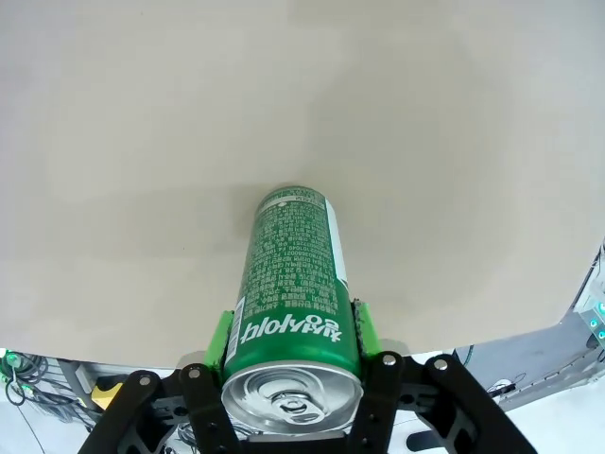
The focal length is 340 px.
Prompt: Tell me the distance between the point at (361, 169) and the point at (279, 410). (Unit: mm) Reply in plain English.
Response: ~151 millimetres

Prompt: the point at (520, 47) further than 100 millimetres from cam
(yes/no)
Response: Yes.

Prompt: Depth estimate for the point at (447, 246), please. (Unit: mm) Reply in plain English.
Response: 247 millimetres or so.

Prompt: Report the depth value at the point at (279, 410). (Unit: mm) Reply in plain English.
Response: Somewhere near 108 millimetres.

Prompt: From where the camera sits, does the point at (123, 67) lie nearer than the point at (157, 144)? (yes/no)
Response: Yes.

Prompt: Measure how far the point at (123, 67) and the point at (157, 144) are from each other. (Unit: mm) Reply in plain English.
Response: It's about 53 millimetres.

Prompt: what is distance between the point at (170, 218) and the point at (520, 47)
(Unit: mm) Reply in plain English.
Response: I'd say 262 millimetres.

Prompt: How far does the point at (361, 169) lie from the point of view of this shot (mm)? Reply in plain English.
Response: Approximately 210 millimetres.

